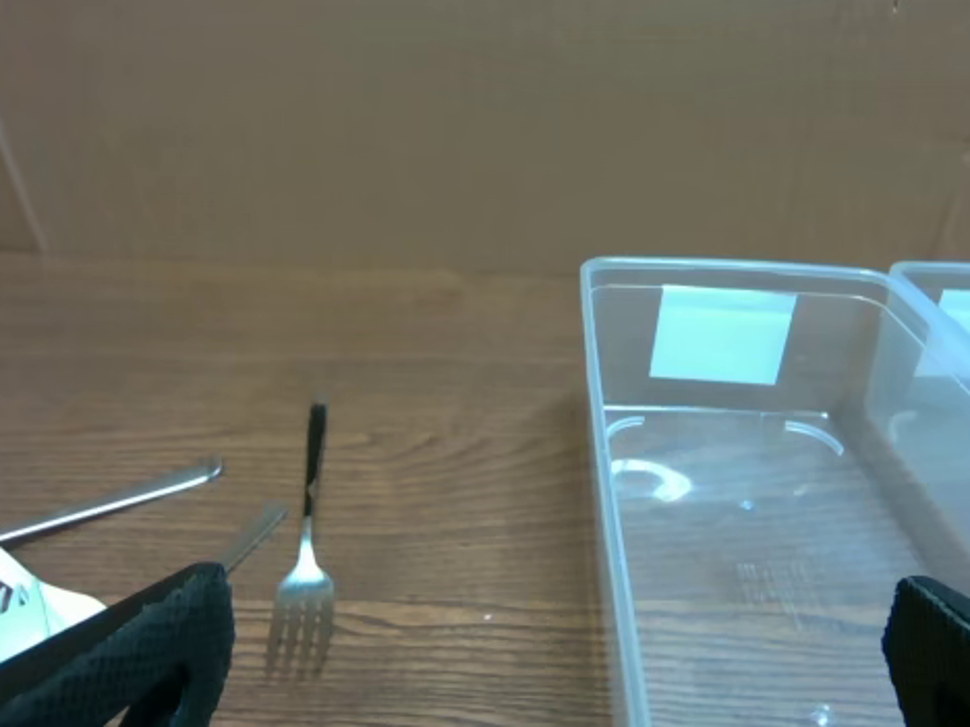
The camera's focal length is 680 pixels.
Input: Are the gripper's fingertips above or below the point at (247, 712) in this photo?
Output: above
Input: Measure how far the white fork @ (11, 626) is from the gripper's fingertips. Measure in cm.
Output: roughly 27.0 cm
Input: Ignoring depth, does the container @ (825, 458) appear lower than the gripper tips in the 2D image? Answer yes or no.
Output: no
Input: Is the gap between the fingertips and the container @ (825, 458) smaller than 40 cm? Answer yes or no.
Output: yes
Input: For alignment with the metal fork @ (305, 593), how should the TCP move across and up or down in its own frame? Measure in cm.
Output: 11.4 cm left, 15.0 cm down
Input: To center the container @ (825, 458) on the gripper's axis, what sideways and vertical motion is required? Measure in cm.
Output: 15.6 cm right, 15.7 cm down
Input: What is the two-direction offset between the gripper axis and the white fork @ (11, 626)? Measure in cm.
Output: 20.9 cm left, 13.0 cm down
